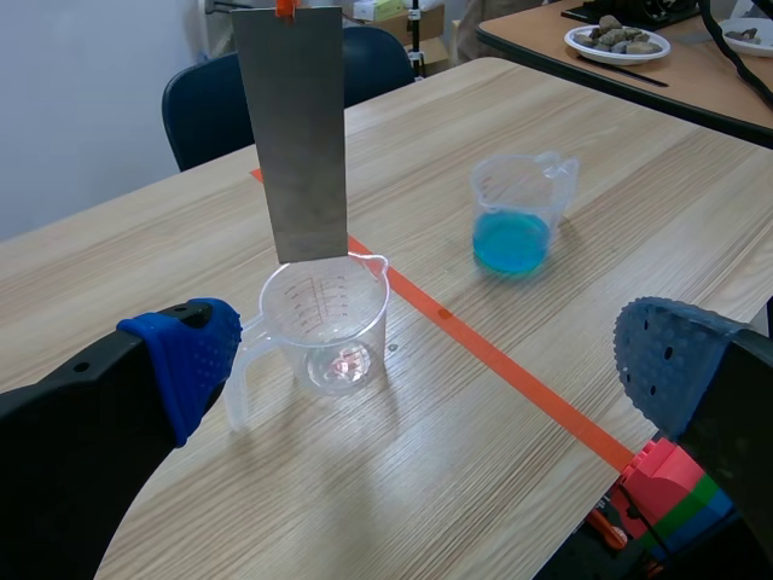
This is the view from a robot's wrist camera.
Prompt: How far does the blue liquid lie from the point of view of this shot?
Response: Roughly 44 centimeters

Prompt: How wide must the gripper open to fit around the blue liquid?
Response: Roughly 7 centimeters

